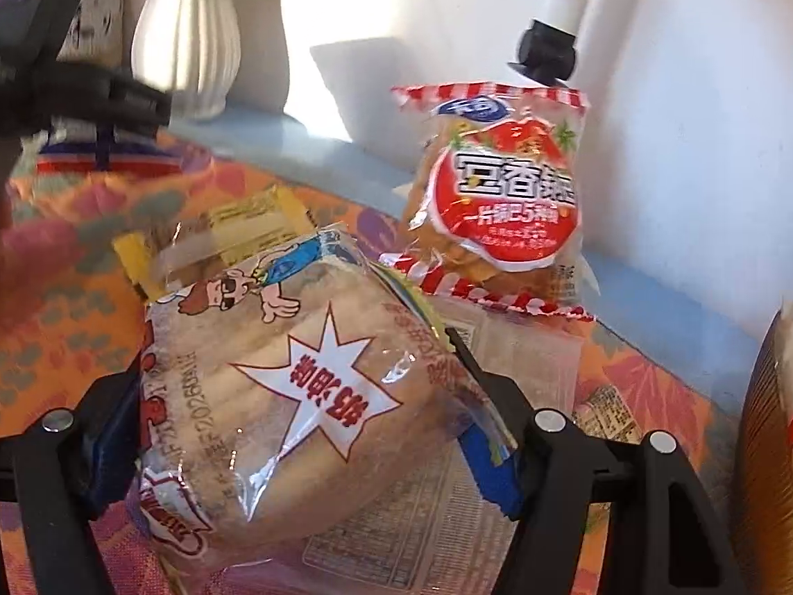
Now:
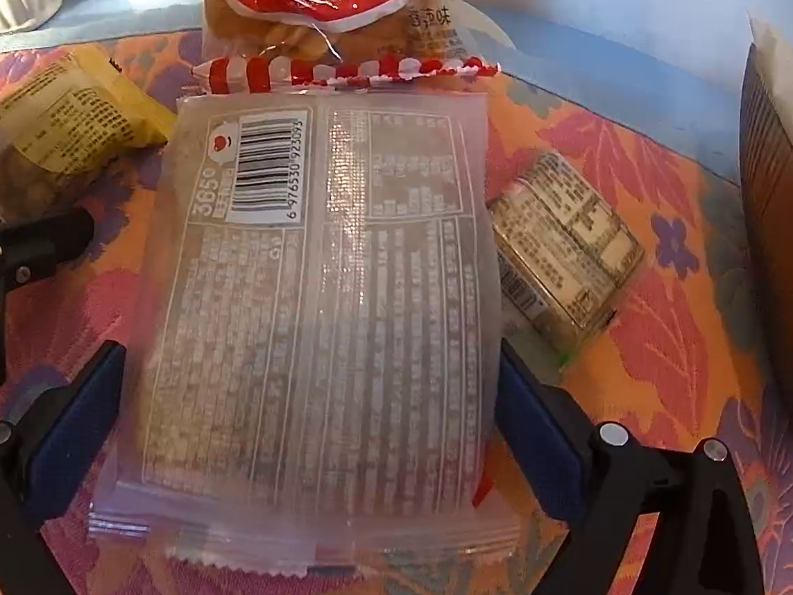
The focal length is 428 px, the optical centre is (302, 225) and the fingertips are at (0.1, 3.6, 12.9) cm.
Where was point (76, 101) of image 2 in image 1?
[282, 241]
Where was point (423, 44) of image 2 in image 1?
[551, 291]
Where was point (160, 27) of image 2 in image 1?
[340, 191]
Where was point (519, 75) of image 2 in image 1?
[604, 322]
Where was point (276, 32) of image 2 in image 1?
[455, 250]
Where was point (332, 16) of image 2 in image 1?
[503, 257]
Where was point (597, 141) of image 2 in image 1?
[641, 379]
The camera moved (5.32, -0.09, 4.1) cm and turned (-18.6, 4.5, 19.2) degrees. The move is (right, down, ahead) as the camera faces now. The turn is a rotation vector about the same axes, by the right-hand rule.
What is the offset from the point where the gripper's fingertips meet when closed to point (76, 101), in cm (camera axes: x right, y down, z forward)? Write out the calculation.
Same point in image 1: (282, 241)
Lens distortion: too large to triangulate
Depth ≈ 13.7 cm
Right of the camera ≈ -8.3 cm
Down from the camera ≈ -4.6 cm
Offset = (right, down, depth) − fingertips = (-8.3, -4.6, 13.7) − (0.1, 3.6, 12.9) = (-8.4, -8.2, 0.8) cm
Would closing now pinch that exact spot? no
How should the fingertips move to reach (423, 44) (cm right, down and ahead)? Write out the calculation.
Same point in image 1: (551, 291)
Lens distortion: too large to triangulate
Depth ≈ 13.2 cm
Right of the camera ≈ 4.1 cm
Down from the camera ≈ -6.2 cm
Offset = (right, down, depth) − fingertips = (4.1, -6.2, 13.2) − (0.1, 3.6, 12.9) = (4.0, -9.8, 0.3) cm
Would closing now pinch that exact spot? no
